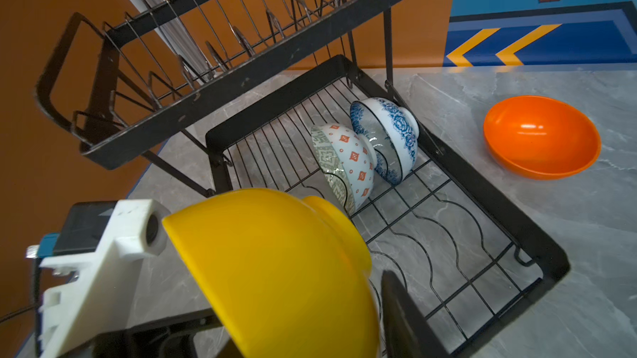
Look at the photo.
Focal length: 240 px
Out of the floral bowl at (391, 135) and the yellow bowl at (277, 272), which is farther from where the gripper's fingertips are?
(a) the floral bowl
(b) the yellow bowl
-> (a) the floral bowl
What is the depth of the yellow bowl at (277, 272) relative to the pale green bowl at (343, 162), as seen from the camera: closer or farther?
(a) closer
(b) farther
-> (a) closer
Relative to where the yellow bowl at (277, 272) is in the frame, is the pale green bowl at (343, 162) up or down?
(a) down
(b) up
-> (b) up
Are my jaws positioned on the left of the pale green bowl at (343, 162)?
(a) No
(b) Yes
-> (b) Yes
